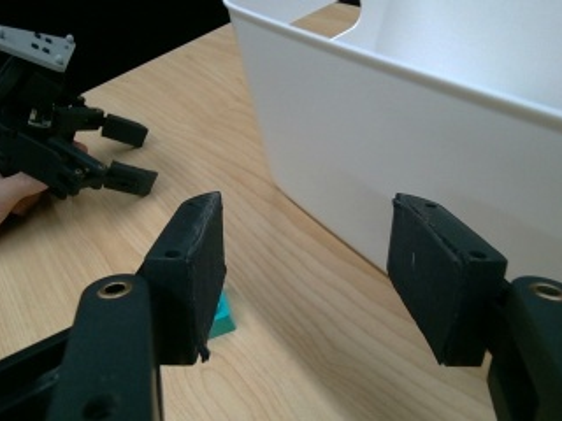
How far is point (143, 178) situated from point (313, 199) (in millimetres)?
150

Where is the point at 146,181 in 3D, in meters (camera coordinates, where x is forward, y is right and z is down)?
(0.319, -0.113, -0.024)

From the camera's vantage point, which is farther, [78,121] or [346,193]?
[78,121]

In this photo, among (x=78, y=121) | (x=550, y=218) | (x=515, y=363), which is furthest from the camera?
(x=78, y=121)

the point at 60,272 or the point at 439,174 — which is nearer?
the point at 439,174

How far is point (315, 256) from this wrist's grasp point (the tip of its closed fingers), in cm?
15.4

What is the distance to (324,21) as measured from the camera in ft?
1.701

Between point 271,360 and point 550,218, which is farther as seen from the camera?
point 271,360

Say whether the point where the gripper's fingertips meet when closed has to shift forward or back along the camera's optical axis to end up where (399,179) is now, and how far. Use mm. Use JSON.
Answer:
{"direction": "forward", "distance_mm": 58}

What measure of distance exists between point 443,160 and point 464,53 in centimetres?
20.1

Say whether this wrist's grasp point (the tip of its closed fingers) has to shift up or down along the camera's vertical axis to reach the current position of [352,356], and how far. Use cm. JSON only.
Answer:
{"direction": "down", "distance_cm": 7.5}

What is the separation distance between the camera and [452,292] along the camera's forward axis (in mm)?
75

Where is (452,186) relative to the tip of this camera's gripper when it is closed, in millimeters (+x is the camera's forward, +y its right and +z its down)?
(34, 58, -16)

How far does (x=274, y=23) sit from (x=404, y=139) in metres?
0.080

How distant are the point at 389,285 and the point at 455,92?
147mm

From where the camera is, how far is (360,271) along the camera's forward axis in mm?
250

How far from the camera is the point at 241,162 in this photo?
34.6cm

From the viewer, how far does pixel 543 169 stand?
0.113 meters

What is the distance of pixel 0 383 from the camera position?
6.0 cm

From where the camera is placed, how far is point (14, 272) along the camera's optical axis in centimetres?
29.5

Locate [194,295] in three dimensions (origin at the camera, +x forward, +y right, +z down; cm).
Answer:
(7.5, -1.7, 1.7)

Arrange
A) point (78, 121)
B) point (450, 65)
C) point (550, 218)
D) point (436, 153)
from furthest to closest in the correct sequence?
point (78, 121), point (450, 65), point (436, 153), point (550, 218)

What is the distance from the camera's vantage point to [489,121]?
11.7 centimetres

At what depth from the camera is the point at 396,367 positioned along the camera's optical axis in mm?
205

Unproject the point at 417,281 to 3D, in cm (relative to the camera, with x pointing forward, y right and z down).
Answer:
(8.9, 3.2, 1.7)

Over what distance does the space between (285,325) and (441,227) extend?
16.5 centimetres

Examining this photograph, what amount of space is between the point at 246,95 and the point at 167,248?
1.241ft
